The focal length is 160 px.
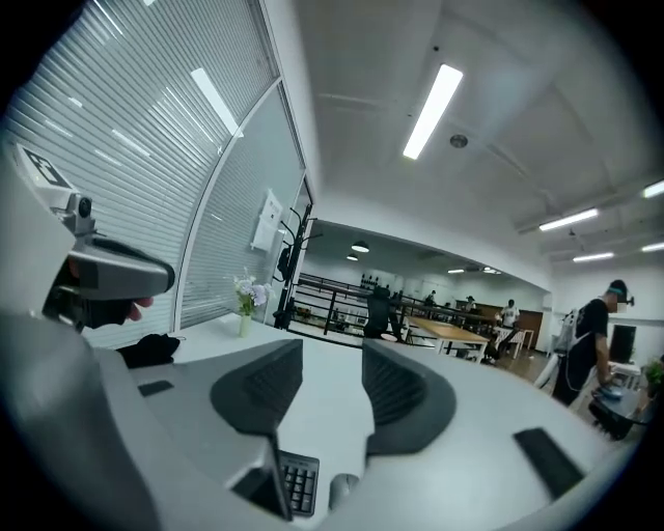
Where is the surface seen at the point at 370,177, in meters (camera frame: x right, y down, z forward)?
(0.778, -1.677, 2.823)

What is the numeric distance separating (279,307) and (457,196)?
389.6 centimetres

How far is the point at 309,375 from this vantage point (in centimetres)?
56.8

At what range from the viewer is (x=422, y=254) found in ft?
15.13

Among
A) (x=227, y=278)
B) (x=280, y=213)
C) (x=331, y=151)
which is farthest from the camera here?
(x=331, y=151)

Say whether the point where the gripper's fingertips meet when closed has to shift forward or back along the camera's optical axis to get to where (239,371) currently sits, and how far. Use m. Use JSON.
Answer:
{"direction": "back", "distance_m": 0.054}

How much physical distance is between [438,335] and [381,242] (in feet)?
11.47

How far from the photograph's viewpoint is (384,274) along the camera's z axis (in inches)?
182.44

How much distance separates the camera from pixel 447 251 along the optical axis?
2.65 metres

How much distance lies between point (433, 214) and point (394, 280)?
241.2cm

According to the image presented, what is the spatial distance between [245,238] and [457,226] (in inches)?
142.73

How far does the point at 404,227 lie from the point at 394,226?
184mm

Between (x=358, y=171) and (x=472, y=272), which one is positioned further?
(x=472, y=272)

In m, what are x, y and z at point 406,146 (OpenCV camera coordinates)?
(0.880, -1.370, 1.495)

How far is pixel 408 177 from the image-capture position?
2.77m

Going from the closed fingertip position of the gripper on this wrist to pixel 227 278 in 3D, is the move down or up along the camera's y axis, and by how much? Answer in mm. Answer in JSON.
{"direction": "down", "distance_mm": 50}

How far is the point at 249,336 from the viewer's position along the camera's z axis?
0.76 m

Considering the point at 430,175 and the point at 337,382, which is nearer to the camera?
the point at 337,382

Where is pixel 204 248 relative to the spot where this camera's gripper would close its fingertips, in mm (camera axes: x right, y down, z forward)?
(-651, -128, 578)

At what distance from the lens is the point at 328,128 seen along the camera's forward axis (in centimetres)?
203.1

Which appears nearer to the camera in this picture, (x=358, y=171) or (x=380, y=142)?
(x=380, y=142)

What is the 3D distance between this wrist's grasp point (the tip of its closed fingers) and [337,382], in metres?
0.64

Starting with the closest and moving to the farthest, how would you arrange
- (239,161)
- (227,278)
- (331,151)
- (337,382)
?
1. (337,382)
2. (239,161)
3. (227,278)
4. (331,151)

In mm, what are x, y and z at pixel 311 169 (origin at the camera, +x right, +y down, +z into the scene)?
(-266, -1261, 1928)

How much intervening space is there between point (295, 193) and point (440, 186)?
9.925 feet

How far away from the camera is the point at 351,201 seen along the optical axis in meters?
2.81

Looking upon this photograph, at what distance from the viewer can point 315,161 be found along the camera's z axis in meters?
2.00
